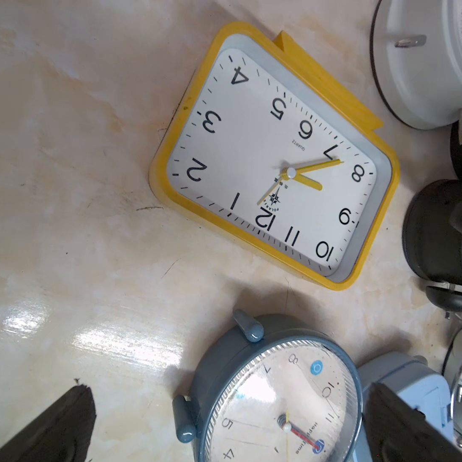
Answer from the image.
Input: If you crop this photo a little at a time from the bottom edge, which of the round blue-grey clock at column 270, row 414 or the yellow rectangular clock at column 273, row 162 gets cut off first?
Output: the round blue-grey clock
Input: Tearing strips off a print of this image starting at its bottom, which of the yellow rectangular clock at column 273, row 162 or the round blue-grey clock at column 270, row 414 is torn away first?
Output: the round blue-grey clock
